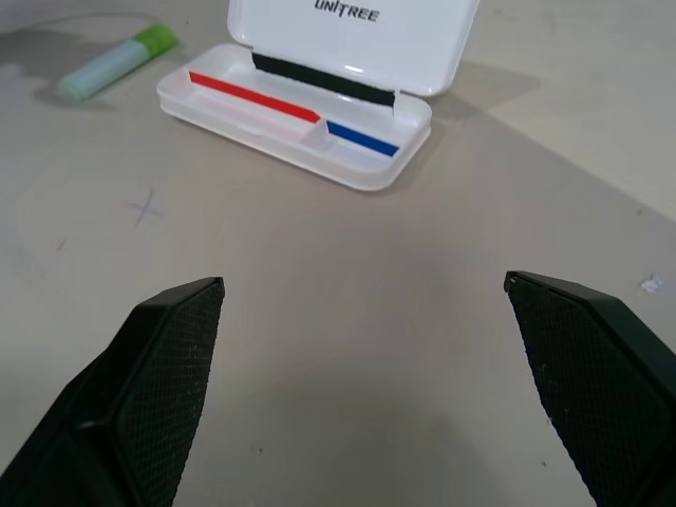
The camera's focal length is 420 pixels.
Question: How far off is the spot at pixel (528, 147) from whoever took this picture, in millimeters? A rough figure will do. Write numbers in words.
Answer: Three hundred three millimetres.

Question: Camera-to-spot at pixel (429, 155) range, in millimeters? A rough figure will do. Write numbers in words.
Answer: Two hundred ninety-seven millimetres.

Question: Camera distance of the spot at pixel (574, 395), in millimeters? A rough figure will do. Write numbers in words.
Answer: Seventy-four millimetres.

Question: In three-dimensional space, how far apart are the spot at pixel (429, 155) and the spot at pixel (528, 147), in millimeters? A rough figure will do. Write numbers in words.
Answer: Seventy-five millimetres.

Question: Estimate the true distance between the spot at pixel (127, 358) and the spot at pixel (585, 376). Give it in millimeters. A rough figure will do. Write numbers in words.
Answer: Seventy-six millimetres.

